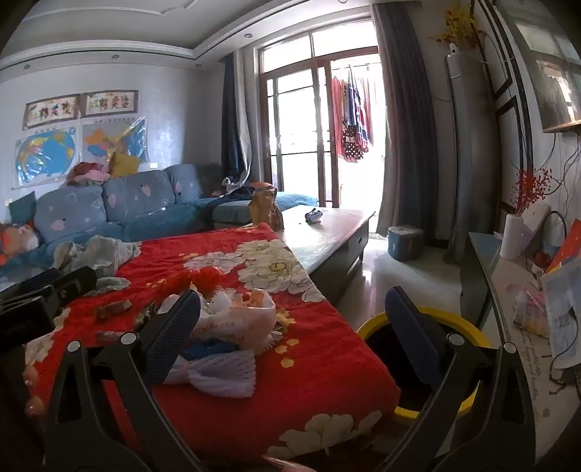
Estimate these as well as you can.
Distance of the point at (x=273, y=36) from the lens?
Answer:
2.17 m
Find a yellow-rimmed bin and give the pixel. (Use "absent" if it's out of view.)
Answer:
(x=377, y=324)
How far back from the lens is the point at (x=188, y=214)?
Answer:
2.19 m
